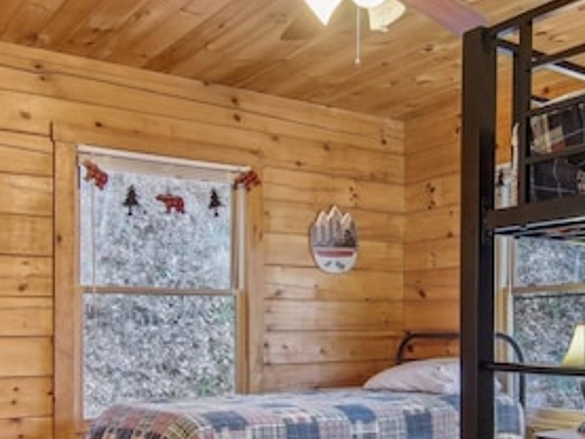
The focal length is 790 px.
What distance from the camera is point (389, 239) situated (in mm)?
4829

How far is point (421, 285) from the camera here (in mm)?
4702

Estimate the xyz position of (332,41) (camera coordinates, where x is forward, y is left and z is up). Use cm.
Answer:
(363, -19, 78)

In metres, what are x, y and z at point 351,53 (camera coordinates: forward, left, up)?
(3.78, -0.28, 0.76)

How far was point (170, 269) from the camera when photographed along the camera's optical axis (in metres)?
4.13

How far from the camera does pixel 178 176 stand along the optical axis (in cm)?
418

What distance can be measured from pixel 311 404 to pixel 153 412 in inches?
27.0

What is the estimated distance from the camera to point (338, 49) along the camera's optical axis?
373cm

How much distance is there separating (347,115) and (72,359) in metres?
2.10

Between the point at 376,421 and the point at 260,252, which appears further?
the point at 260,252

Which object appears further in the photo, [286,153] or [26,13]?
[286,153]

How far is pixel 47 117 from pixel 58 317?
36.5 inches

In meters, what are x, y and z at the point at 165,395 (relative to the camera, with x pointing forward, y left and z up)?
(4.00, 0.64, -0.89)

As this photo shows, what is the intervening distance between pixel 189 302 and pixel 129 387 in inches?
20.9

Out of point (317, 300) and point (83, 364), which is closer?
point (83, 364)

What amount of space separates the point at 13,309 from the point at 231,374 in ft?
3.77

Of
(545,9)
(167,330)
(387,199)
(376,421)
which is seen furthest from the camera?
(387,199)

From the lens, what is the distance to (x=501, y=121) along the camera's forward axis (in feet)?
13.3

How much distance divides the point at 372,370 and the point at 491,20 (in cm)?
222

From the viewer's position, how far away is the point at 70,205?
12.6 feet

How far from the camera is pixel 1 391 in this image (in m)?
3.56

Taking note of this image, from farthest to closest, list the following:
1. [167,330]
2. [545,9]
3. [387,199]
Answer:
[387,199] > [167,330] > [545,9]

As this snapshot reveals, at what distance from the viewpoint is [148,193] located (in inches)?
162
